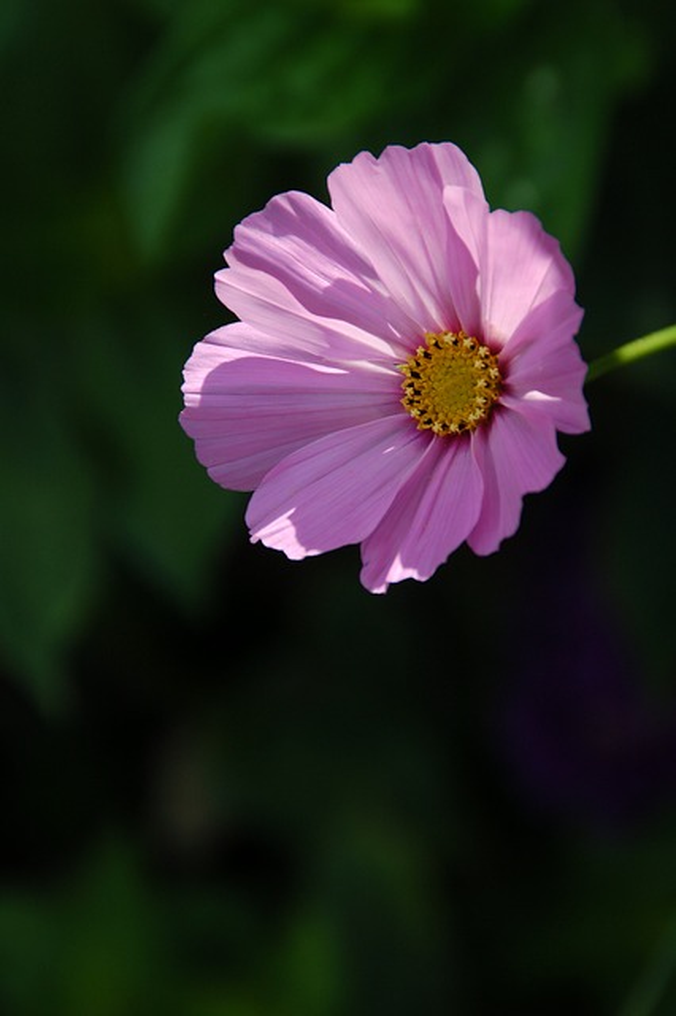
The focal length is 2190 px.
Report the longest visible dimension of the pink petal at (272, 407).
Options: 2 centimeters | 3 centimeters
3 centimeters

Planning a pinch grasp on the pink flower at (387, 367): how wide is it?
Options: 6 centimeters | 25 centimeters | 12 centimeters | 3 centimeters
6 centimeters

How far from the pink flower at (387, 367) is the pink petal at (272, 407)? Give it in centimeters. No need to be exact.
2 centimeters

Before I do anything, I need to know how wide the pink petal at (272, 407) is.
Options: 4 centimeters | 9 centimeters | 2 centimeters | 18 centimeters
2 centimeters

